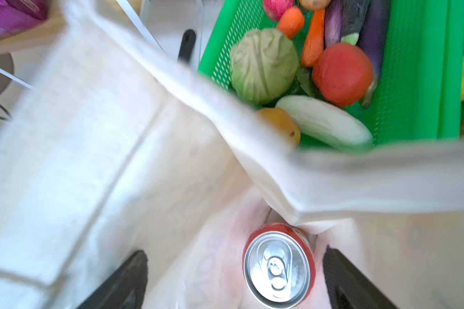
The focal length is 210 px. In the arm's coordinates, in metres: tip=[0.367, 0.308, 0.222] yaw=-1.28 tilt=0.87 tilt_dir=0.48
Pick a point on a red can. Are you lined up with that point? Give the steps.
Red can: at (278, 267)
Going straight down, the gripper lands at: (260, 247)
Gap right in the image: about 0.016 m
Gap up in the image: about -0.014 m
Image right, in the arm's axes = (cos(yaw), sin(yaw)) = (cos(-1.28), sin(-1.28)) = (0.287, -0.958)
Image up, in the arm's axes = (-sin(yaw), cos(yaw)) = (0.958, 0.287)
Move = gap right * image right + gap up * image up = 0.016 * (0.287, -0.958) + (-0.014) * (0.958, 0.287) = (-0.009, -0.019) m
Goal = tip + move = (0.367, 0.308) + (-0.009, -0.019) = (0.358, 0.289) m
Length of the move = sqrt((-0.009)^2 + (-0.019)^2) = 0.021 m
Lined up (within 0.02 m)? 0.021 >= 0.02, so no
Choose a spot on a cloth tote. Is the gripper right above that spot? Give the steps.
Cloth tote: at (73, 153)
Going straight down, the gripper lands at: (260, 247)
Gap right in the image: about -0.041 m
Gap up in the image: about 0.034 m
Image right, in the arm's axes = (cos(yaw), sin(yaw)) = (cos(-1.28), sin(-1.28)) = (0.287, -0.958)
Image up, in the arm's axes = (-sin(yaw), cos(yaw)) = (0.958, 0.287)
Move = gap right * image right + gap up * image up = -0.041 * (0.287, -0.958) + 0.034 * (0.958, 0.287) = (0.021, 0.049) m
Goal = tip + move = (0.367, 0.308) + (0.021, 0.049) = (0.388, 0.357) m
Length of the move = sqrt(0.021^2 + 0.049^2) = 0.053 m
Lined up (within 0.02 m)? 0.053 >= 0.02, so no
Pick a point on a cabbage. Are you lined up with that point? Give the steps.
Cabbage: at (264, 64)
Going straight down, the gripper lands at: (260, 247)
Gap right in the image: about 0.014 m
Gap up in the image: about 0.193 m
Image right, in the arm's axes = (cos(yaw), sin(yaw)) = (cos(-1.28), sin(-1.28)) = (0.287, -0.958)
Image up, in the arm's axes = (-sin(yaw), cos(yaw)) = (0.958, 0.287)
Move = gap right * image right + gap up * image up = 0.014 * (0.287, -0.958) + 0.193 * (0.958, 0.287) = (0.189, 0.042) m
Goal = tip + move = (0.367, 0.308) + (0.189, 0.042) = (0.556, 0.350) m
Length of the move = sqrt(0.189^2 + 0.042^2) = 0.194 m
Lined up (within 0.02 m)? 0.194 >= 0.02, so no
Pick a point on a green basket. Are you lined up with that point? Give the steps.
Green basket: at (411, 55)
Going straight down, the gripper lands at: (260, 247)
Gap right in the image: about 0.183 m
Gap up in the image: about 0.189 m
Image right, in the arm's axes = (cos(yaw), sin(yaw)) = (cos(-1.28), sin(-1.28)) = (0.287, -0.958)
Image up, in the arm's axes = (-sin(yaw), cos(yaw)) = (0.958, 0.287)
Move = gap right * image right + gap up * image up = 0.183 * (0.287, -0.958) + 0.189 * (0.958, 0.287) = (0.234, -0.121) m
Goal = tip + move = (0.367, 0.308) + (0.234, -0.121) = (0.601, 0.187) m
Length of the move = sqrt(0.234^2 + (-0.121)^2) = 0.263 m
Lined up (within 0.02 m)? 0.263 >= 0.02, so no
